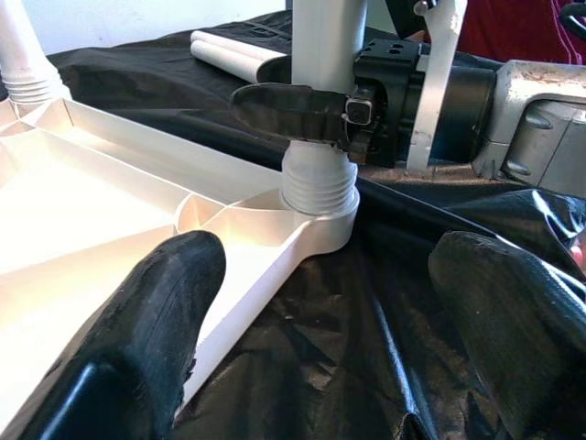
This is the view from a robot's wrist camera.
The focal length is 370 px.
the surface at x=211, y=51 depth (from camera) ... 18.7 inches
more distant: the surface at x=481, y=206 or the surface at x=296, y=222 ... The surface at x=481, y=206
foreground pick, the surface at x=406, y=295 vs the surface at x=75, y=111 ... The surface at x=406, y=295
